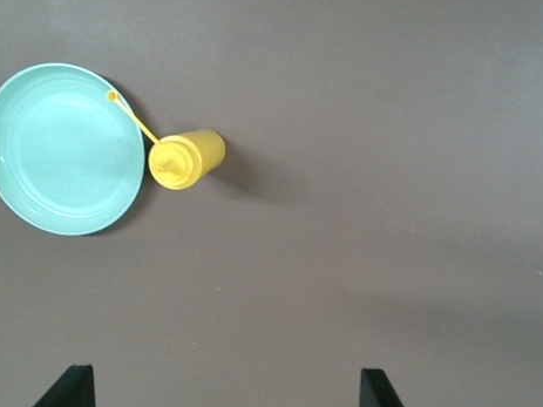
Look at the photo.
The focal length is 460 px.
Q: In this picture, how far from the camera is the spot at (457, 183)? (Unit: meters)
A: 0.518 m
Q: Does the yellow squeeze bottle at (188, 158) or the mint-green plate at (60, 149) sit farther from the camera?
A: the mint-green plate
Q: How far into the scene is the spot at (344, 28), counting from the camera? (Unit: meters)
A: 0.495 m
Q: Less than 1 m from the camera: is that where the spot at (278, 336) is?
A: yep
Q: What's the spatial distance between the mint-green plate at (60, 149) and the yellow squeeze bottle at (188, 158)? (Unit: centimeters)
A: 23.4 cm
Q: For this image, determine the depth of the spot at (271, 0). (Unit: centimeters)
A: 49.5 cm
